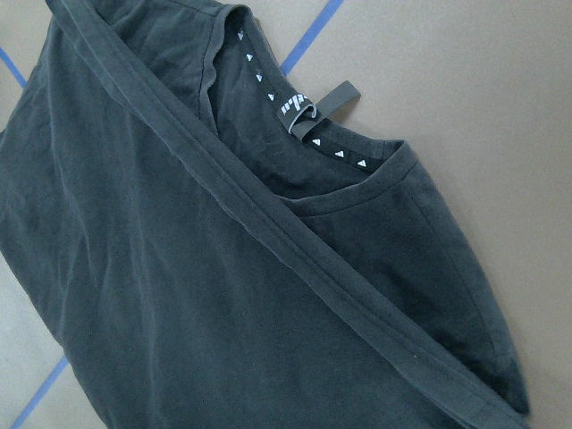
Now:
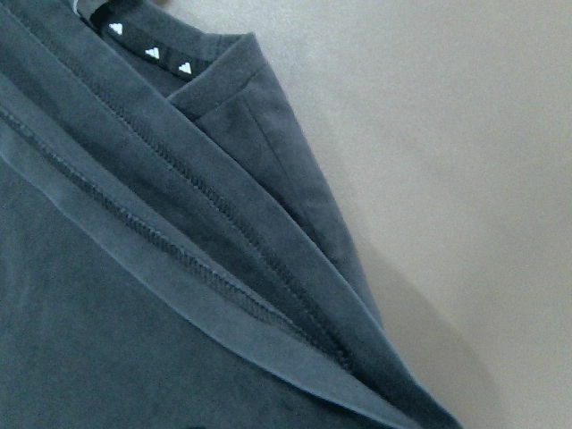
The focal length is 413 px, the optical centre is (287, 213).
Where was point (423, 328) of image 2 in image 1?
out of view
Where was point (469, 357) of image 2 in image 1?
out of view
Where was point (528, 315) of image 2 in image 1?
out of view
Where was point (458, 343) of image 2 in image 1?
out of view
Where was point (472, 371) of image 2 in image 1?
out of view
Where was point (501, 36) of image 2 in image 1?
out of view
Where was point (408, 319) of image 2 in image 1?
out of view
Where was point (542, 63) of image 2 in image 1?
out of view
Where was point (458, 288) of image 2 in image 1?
out of view
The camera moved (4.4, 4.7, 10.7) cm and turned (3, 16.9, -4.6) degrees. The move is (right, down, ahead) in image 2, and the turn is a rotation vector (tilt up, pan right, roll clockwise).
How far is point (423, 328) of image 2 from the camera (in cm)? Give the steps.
In image 1: out of view, so can't triangulate
Depth ≈ 17.1 cm
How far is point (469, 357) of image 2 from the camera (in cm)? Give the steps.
In image 1: out of view, so can't triangulate
Depth ≈ 16.8 cm
